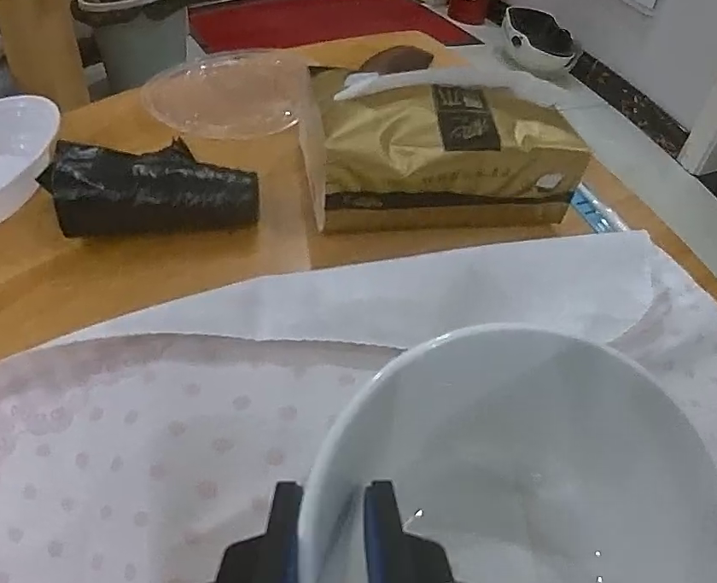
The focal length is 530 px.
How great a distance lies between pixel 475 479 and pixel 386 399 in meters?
0.05

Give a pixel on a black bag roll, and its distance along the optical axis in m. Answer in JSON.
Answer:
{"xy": [158, 199], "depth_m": 0.268}

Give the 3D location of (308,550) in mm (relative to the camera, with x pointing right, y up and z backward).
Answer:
(-10, -52, -95)

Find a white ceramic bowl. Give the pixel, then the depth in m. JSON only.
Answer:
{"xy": [533, 493], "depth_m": 0.151}

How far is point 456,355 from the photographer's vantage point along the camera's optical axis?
0.435 feet

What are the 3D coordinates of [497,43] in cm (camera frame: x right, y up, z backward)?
(47.8, 86.4, -162.0)

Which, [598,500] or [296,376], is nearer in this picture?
[598,500]

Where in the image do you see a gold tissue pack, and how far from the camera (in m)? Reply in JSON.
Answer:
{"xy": [440, 160], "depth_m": 0.266}

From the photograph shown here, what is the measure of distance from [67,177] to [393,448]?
0.771 ft

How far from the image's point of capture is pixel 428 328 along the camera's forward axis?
0.834 ft

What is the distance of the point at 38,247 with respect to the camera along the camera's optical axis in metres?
0.28

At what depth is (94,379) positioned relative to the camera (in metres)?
0.22

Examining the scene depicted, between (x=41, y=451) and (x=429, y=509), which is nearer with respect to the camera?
(x=429, y=509)

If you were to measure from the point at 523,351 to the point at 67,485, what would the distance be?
0.19 m

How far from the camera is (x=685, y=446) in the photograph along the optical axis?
123mm

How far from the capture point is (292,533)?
0.309 feet

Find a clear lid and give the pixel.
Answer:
(226, 96)

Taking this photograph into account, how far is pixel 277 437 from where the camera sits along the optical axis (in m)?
0.22

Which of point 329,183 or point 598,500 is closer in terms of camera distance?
point 598,500

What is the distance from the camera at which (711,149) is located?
1211 mm

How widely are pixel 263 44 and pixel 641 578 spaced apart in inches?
63.19
